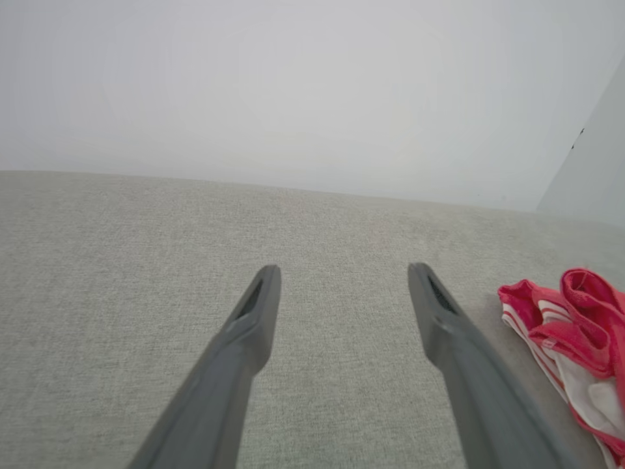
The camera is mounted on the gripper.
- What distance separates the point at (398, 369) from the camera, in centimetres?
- around 20.5 centimetres
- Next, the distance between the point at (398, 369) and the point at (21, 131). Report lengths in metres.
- around 0.596 metres
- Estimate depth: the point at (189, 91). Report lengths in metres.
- around 0.485 metres
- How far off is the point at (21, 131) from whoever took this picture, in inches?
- around 19.1 inches
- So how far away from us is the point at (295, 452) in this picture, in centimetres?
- around 16.5 centimetres
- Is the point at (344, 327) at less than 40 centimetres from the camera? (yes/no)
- yes
